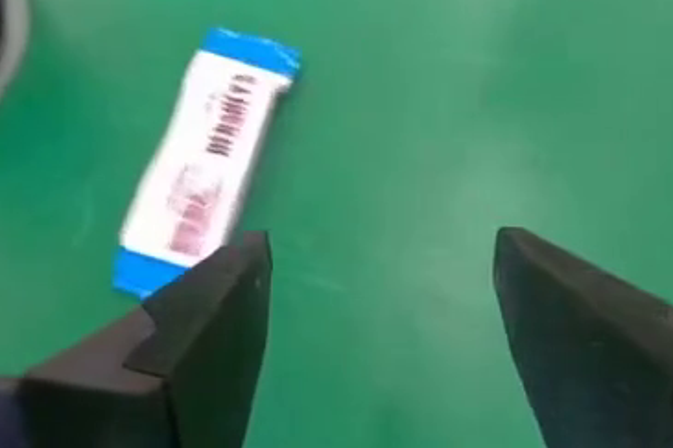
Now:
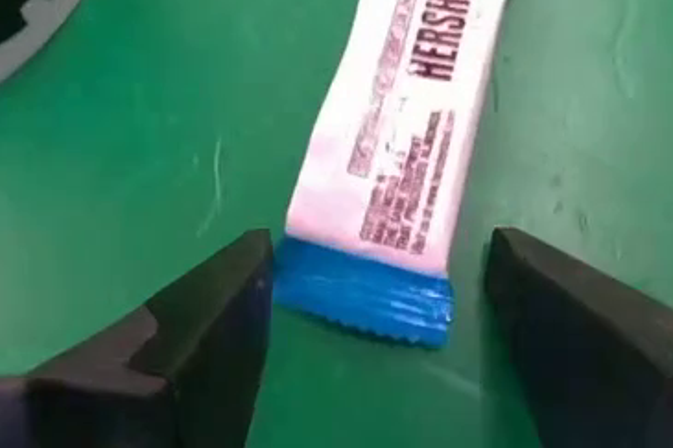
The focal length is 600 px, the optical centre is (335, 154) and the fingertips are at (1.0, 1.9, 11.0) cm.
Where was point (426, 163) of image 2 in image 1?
[212, 206]
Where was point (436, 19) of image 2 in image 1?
[225, 117]
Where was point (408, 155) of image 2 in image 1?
[201, 202]
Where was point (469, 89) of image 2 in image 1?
[243, 162]
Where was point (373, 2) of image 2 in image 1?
[187, 106]
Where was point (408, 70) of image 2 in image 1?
[206, 149]
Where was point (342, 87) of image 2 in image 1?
[163, 159]
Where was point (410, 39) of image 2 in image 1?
[208, 131]
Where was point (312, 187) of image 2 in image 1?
[140, 219]
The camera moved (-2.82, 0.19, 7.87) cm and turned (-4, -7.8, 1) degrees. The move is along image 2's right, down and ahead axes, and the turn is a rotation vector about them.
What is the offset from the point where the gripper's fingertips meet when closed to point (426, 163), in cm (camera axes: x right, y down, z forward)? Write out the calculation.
In image 1: (212, 206)
Lens distortion: small
Corrected for the turn = (212, 206) rotated by (4, 7.8, -1) degrees = (296, 165)
Disparity in x = 296 - 426 = -130 px
Pixels from centre = 296 - 335 = -39 px
Depth = (focal length · move right - pixels from centre · move ahead) / disparity = (600 · (-2.82) - (-39) · 7.87) / (-130) = (-1692 - (-306.93)) / (-130) = -1385.07 / (-130) = 10.7 cm
Right of the camera = (x - centre x) · depth / focal length = (426 - 335) · 10.7 / 600 = 1.6 cm
Down from the camera = (y - centre y) · depth / focal length = (163 - 154) · 10.7 / 600 = 0.2 cm
Offset = (right, down, depth) - fingertips = (1.6, 0.2, 10.7) - (1.0, 1.9, 11.0) = (0.6, -1.7, -0.3) cm
Between the fingers? maybe
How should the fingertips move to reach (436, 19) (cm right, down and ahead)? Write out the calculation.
In image 1: (225, 117)
Lens distortion: small
Corrected for the turn = (225, 117) rotated by (4, 7.8, -1) degrees = (306, 77)
Disparity in x = 306 - 436 = -130 px
Pixels from centre = 306 - 335 = -29 px
Depth = (focal length · move right - pixels from centre · move ahead) / disparity = (600 · (-2.82) - (-29) · 7.87) / (-130) = (-1692 - (-228.23)) / (-130) = -1463.77 / (-130) = 11.3 cm
Right of the camera = (x - centre x) · depth / focal length = (436 - 335) · 11.3 / 600 = 1.9 cm
Down from the camera = (y - centre y) · depth / focal length = (19 - 154) · 11.3 / 600 = -2.5 cm
Offset = (right, down, depth) - fingertips = (1.9, -2.5, 11.3) - (1.0, 1.9, 11.0) = (0.9, -4.4, 0.3) cm
Between the fingers? no
